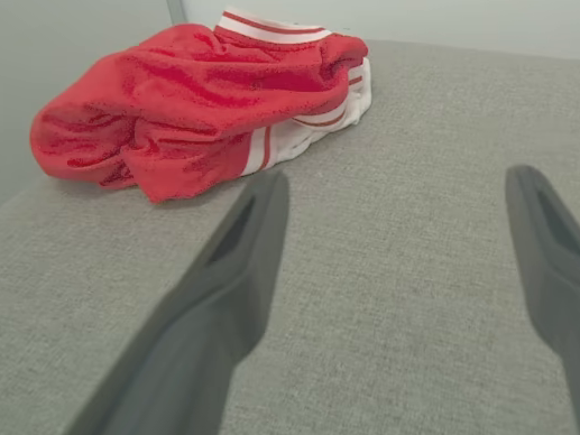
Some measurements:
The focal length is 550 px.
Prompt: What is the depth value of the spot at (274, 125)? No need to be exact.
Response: ~345 millimeters

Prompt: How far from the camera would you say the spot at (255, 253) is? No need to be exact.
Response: ~91 millimeters

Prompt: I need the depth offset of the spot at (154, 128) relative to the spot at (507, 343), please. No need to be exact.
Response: ~98 millimeters

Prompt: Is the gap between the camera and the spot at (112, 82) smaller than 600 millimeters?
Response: yes

